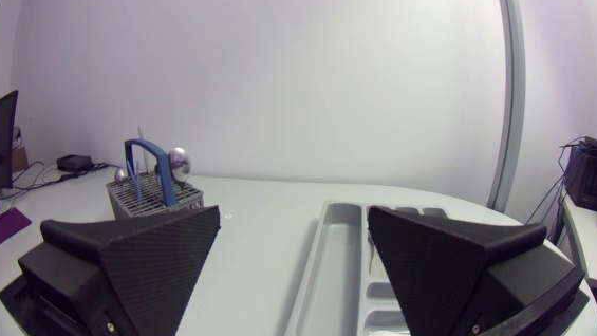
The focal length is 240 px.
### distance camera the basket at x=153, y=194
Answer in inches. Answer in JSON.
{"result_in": 15.3}

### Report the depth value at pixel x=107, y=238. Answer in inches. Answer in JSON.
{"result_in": 1.6}

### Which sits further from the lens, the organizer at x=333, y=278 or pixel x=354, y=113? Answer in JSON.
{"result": "pixel x=354, y=113"}

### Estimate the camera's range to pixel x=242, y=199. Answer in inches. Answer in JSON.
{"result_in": 26.4}

